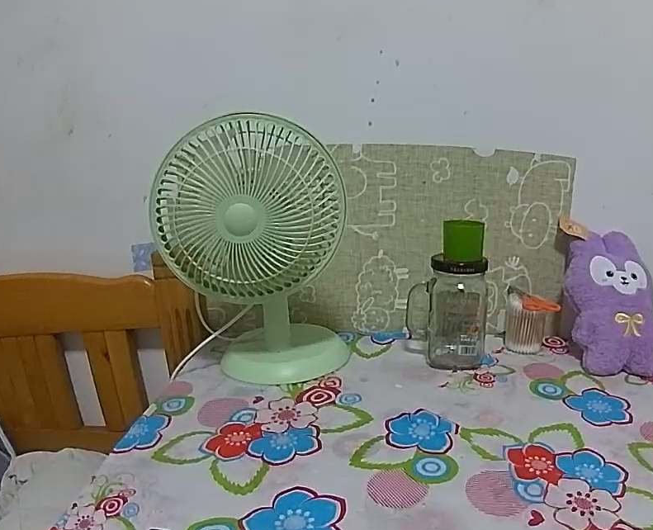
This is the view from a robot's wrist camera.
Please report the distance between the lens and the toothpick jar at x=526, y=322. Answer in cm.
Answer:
67.2 cm
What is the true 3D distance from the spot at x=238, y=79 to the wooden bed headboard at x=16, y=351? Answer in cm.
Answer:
63.1 cm
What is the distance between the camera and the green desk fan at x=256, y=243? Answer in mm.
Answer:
543 mm
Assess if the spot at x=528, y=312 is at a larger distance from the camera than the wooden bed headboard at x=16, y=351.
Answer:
No
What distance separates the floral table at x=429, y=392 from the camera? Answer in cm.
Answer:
57.7 cm
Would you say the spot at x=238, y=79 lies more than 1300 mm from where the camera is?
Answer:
No
